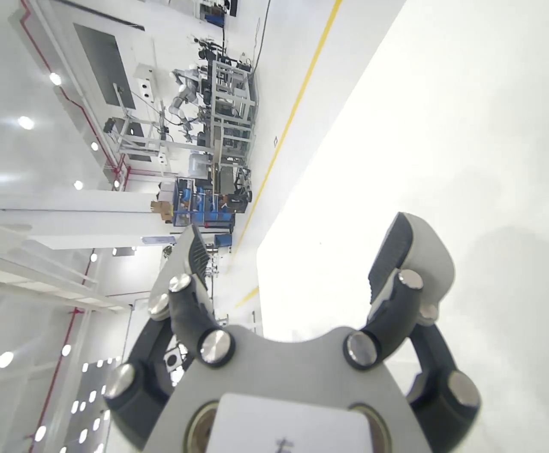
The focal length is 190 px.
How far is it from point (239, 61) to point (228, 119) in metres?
2.097

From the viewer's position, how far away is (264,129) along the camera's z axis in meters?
3.112

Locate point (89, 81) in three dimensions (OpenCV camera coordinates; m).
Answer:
(-6.495, -4.212, 6.154)

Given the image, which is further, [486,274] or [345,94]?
[345,94]

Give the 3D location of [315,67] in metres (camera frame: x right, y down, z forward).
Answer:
(0.225, -1.310, 1.729)

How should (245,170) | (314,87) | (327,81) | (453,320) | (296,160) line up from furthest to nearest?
(245,170) → (296,160) → (314,87) → (327,81) → (453,320)

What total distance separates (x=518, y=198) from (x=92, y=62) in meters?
9.887

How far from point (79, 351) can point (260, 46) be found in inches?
392.39

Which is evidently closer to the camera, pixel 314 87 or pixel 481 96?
pixel 481 96

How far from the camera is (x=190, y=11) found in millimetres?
5850

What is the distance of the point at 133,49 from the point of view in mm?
6009

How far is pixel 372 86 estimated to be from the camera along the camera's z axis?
0.901ft

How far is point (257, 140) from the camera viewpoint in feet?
11.500

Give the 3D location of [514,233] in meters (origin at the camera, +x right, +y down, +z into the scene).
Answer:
(0.168, 0.016, 0.143)

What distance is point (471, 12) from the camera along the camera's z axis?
0.553ft

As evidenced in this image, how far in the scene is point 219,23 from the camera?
6165mm

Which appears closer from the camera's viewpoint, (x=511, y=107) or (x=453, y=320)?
(x=511, y=107)

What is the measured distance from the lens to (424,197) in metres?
0.205

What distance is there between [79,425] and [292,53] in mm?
10654

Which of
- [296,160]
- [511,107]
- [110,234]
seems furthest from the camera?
[110,234]

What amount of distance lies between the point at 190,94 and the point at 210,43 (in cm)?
473.4

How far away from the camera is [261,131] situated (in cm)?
323.4

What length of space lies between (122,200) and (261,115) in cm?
468.0
